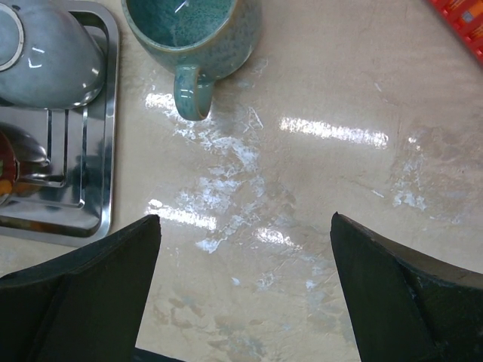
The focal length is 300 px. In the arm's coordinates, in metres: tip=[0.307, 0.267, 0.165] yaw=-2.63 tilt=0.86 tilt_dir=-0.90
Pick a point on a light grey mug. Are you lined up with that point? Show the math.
Light grey mug: pixel (45, 60)
Going straight down, the gripper lands at: (273, 198)
Gap right in the picture ~ -0.176 m
Gap up in the picture ~ 0.117 m
Picture right, in the arm's axes = (cos(yaw), sin(yaw)) = (cos(-2.63), sin(-2.63)) = (-0.872, -0.490)
Picture up, in the arm's axes = (-sin(yaw), cos(yaw)) = (0.490, -0.872)
Move = gap right * picture right + gap up * picture up = -0.176 * (-0.872, -0.490) + 0.117 * (0.490, -0.872) = (0.211, -0.016) m
Goal = tip + move = (0.307, 0.267) + (0.211, -0.016) = (0.518, 0.251) m
Length of the move = sqrt(0.211**2 + (-0.016)**2) = 0.212 m
Lined up (within 0.02 m)? 0.212 >= 0.02, so no
